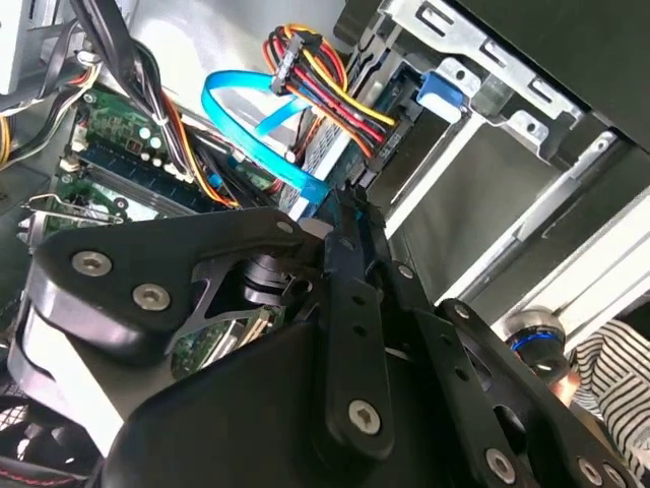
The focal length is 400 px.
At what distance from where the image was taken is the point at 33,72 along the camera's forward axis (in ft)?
0.692

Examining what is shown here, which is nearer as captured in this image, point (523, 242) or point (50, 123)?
point (523, 242)

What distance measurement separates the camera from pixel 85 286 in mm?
66

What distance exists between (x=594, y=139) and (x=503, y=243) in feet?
0.167

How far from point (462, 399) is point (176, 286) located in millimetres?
58

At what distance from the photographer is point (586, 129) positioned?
143 mm

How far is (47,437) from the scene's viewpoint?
30.3 centimetres

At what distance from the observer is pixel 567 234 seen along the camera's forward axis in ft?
0.527

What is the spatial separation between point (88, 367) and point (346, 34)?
0.375 ft

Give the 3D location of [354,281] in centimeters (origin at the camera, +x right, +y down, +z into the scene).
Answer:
(0.8, 0.9, 9.8)

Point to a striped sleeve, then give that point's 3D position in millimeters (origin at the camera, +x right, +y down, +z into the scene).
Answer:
(614, 377), at (492, 229, 671)

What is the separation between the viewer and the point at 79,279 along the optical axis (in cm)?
6.6

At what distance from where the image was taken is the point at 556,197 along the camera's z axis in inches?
6.23

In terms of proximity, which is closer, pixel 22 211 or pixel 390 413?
pixel 390 413

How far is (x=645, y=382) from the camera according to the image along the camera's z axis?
2.082 ft

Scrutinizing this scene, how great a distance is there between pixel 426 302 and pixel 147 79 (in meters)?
0.197

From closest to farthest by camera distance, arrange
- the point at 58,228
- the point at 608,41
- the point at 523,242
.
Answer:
the point at 608,41 → the point at 523,242 → the point at 58,228

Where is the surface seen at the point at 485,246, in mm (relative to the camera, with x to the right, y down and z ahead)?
(72, 2, 177)
